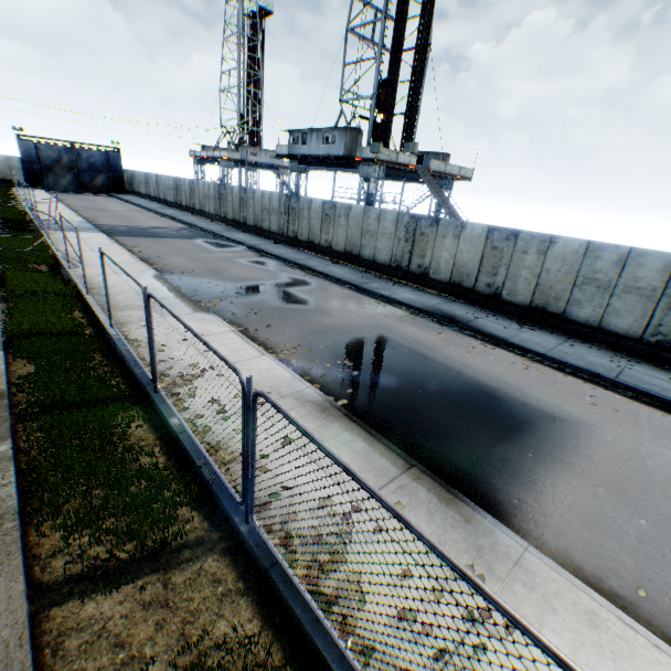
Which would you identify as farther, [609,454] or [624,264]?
[624,264]

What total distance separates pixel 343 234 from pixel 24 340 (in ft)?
53.2

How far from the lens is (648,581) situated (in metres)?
4.75

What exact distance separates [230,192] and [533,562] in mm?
32534

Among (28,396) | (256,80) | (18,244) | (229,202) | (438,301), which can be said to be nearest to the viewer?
(28,396)

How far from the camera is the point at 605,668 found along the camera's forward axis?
3611mm

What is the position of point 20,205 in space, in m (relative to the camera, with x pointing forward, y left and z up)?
(31.30, 27.90, 11.50)

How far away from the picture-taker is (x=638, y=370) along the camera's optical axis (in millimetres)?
10873

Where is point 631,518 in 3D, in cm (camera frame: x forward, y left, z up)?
(571, -479, -295)

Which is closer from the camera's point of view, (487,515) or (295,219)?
(487,515)

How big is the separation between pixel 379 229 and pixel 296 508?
16.7 metres

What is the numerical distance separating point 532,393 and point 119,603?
931 centimetres

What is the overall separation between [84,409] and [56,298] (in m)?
6.89

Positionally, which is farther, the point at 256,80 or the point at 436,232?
the point at 256,80

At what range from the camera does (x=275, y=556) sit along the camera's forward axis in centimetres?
415

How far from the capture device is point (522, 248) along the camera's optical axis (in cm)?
1397

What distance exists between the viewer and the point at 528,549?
15.7 ft

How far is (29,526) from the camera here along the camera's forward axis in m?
4.54

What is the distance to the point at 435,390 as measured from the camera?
8.85 metres

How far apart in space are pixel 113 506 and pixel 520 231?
15.2m

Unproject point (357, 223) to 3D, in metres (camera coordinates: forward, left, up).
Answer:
(20.31, -1.25, 6.47)

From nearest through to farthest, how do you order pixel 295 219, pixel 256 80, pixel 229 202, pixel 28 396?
pixel 28 396, pixel 295 219, pixel 229 202, pixel 256 80

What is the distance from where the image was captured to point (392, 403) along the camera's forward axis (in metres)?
8.09
